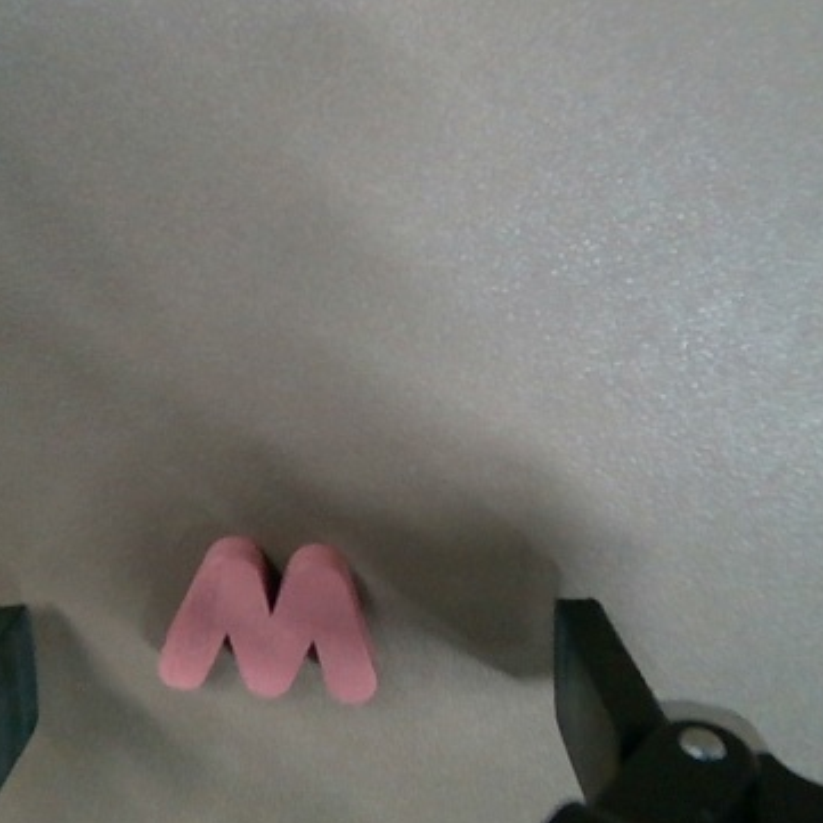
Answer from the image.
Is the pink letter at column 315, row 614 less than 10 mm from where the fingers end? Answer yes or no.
no
